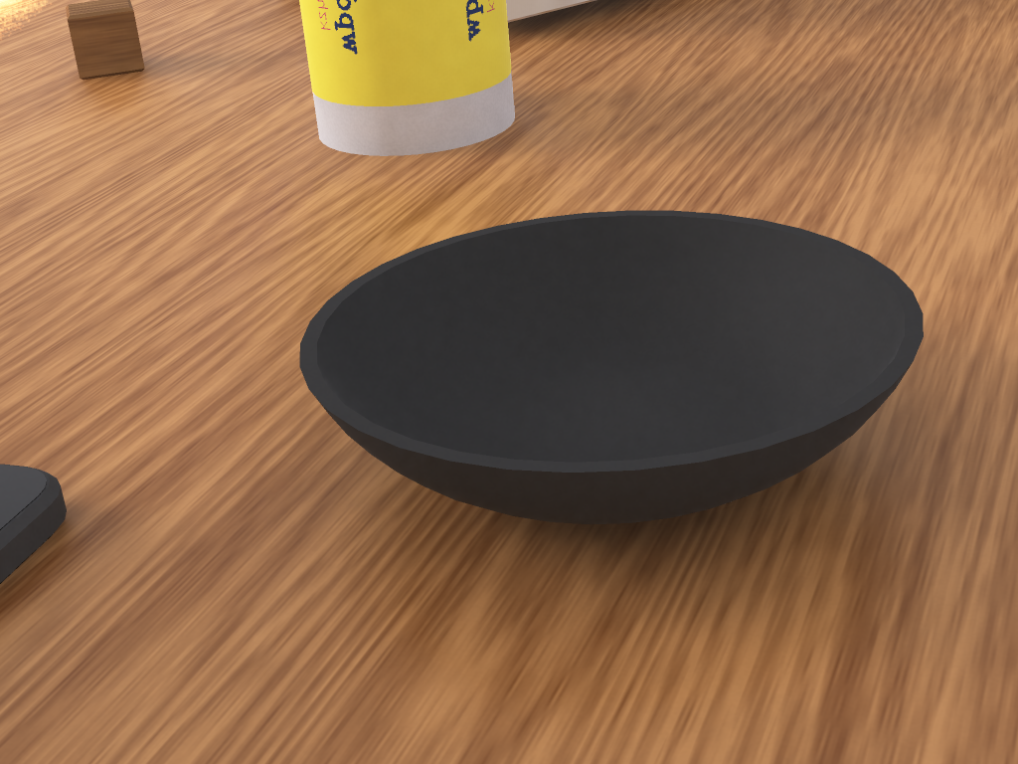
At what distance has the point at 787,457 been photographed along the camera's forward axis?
22.0cm

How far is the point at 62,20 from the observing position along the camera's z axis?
65.3 cm

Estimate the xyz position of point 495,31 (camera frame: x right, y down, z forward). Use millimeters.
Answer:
(-4, -103, 437)

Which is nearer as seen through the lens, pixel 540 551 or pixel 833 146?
pixel 540 551

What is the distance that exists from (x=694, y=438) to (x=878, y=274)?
1.77 inches

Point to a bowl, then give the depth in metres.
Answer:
(612,361), 0.292 metres

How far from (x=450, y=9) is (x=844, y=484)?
223 mm

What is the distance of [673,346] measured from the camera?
293 millimetres

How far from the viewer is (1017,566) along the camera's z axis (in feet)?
0.741

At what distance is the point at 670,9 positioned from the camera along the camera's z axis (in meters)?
0.577

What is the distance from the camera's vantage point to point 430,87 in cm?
42.8

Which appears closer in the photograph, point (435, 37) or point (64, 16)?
point (435, 37)

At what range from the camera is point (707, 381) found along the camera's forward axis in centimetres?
28.1

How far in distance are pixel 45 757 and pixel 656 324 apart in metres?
0.146

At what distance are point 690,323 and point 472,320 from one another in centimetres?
4.3

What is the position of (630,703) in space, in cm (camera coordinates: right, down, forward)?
(1.7, 4.4, 20.4)

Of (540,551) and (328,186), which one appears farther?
(328,186)

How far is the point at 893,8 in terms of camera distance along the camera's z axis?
0.549 m
